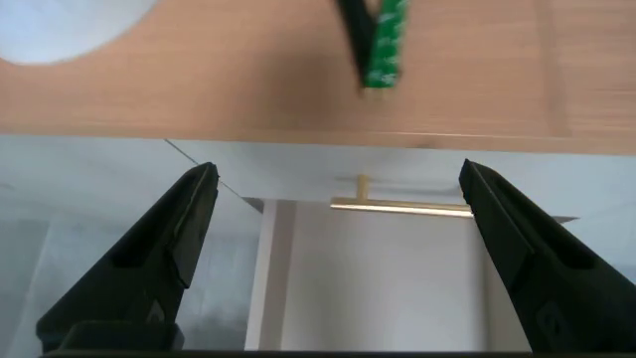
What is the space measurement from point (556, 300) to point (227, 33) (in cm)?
23.5

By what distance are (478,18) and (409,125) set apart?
9.2 centimetres

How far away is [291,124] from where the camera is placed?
20.4cm

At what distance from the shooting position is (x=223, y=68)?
0.722 ft

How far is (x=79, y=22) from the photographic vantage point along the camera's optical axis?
20.3 centimetres

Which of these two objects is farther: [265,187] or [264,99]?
[265,187]

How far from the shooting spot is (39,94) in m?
0.23

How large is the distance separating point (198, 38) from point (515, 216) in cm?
22.6

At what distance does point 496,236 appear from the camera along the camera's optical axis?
10.4 cm

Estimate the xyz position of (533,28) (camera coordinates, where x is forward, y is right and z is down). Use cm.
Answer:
(20.7, 13.9, -9.6)

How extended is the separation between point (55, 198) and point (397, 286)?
63.7cm

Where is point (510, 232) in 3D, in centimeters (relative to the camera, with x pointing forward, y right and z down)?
(9.6, 5.7, 1.6)

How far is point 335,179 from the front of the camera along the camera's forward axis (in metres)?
0.35

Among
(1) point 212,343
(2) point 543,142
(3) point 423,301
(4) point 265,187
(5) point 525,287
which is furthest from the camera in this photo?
(1) point 212,343

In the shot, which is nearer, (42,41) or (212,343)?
(42,41)

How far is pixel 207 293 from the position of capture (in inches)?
36.97

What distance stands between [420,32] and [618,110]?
0.12 m

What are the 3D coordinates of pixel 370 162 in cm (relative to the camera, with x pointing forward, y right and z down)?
(29.7, 4.9, -1.4)

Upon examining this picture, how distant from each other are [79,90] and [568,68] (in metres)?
0.32

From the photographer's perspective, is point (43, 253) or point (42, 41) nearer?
point (42, 41)

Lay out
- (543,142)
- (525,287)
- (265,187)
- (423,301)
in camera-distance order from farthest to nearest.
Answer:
1. (423,301)
2. (265,187)
3. (543,142)
4. (525,287)

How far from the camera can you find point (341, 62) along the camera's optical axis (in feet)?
0.69

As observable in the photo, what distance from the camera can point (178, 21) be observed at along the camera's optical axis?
237 mm
